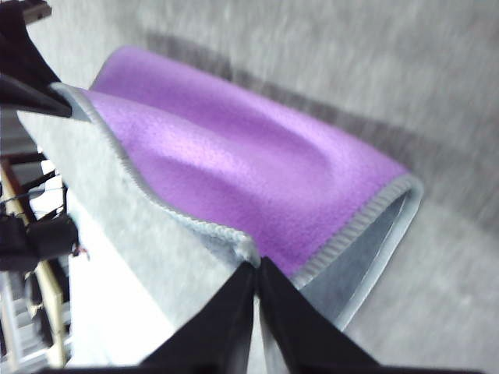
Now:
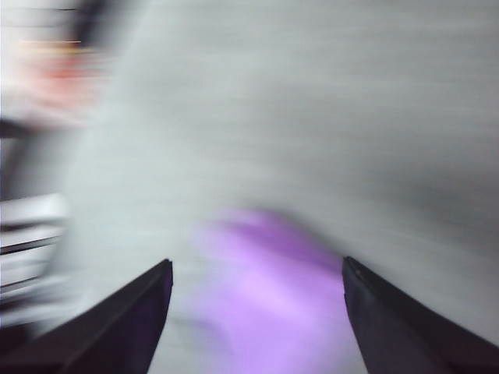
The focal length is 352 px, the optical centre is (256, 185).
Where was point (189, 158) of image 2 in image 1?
[111, 22]
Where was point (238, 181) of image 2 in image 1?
[147, 30]
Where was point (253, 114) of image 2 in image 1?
out of view
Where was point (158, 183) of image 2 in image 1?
[99, 59]
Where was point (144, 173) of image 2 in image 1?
[88, 53]
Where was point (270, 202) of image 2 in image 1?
[173, 41]
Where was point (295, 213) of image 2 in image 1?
[191, 44]
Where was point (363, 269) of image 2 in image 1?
on the gripper
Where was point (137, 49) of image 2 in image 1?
out of view
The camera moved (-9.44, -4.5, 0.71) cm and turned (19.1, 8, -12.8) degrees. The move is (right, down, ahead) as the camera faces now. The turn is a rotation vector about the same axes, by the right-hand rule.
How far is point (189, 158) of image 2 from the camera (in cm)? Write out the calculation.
Same point in image 1: (111, 22)
Lens distortion: small
With the camera's turn undone = (111, 22) rotated by (-19.1, -8, 12.8) degrees = (95, 112)
Shift in x = 95 - 189 = -94 px
Pixels from centre = 95 - 256 = -161 px
Depth = (focal length * move right - pixels from centre * move ahead) / shift = (352 * (-9.44) - (-161) * 0.71) / (-94) = (-3322.88 - (-114.31)) / (-94) = -3208.57 / (-94) = 34.1 cm
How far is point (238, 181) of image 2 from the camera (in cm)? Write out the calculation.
Same point in image 1: (147, 30)
Lens distortion: small
With the camera's turn undone = (147, 30) rotated by (-19.1, -8, 12.8) degrees = (127, 128)
Shift in x = 127 - 238 = -111 px
Pixels from centre = 127 - 256 = -129 px
Depth = (focal length * move right - pixels from centre * move ahead) / shift = (352 * (-9.44) - (-129) * 0.71) / (-111) = (-3322.88 - (-91.59)) / (-111) = -3231.29 / (-111) = 29.1 cm
